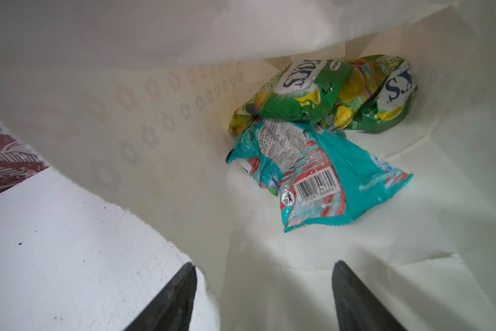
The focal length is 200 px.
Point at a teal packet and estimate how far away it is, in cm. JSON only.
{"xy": [328, 180], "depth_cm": 15.3}
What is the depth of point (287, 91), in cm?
17.7
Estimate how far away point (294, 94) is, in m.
0.172
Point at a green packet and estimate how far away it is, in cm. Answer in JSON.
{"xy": [297, 96], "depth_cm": 17.1}
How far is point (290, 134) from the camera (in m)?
0.174
